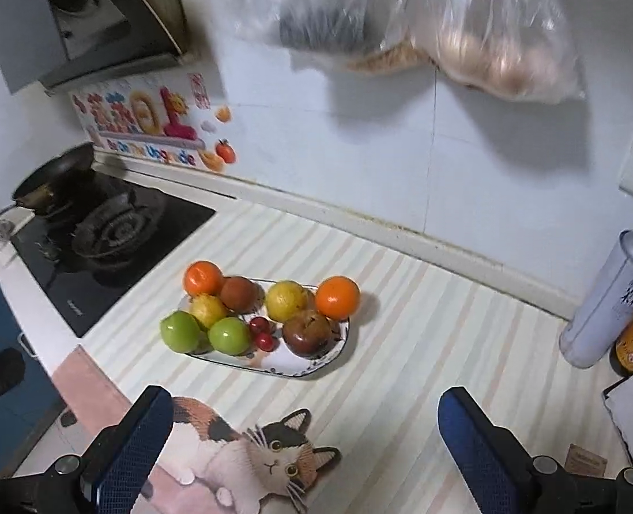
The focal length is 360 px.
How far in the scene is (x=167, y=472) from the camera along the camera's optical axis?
0.375 meters

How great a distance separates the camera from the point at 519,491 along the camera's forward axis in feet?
0.195

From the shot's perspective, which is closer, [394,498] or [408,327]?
[394,498]

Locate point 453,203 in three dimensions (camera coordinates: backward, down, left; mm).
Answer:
(-510, -84, -208)

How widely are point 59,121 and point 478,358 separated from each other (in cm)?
143.7

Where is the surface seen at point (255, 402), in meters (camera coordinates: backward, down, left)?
(-0.447, 0.195, 0.082)

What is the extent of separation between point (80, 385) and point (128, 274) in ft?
0.826

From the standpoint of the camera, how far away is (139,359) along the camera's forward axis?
510mm

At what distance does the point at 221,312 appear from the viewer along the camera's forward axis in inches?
19.98

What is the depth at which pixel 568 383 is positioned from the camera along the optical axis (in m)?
0.404

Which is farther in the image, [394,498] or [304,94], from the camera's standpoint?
[304,94]

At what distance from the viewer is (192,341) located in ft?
1.524

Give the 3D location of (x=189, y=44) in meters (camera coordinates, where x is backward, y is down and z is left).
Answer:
(-0.533, -0.392, 0.223)

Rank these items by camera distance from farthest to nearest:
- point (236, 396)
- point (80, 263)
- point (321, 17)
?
1. point (80, 263)
2. point (236, 396)
3. point (321, 17)

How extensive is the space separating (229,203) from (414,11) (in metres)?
0.588

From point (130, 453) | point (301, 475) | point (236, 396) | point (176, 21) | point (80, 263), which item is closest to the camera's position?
point (130, 453)

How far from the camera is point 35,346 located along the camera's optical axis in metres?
0.545

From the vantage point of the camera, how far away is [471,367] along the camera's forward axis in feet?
1.476

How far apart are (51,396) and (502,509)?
170.1cm

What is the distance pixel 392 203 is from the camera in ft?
1.909

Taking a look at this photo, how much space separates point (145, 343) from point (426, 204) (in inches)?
20.09

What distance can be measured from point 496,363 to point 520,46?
16.00 inches

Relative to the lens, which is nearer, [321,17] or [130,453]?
[130,453]
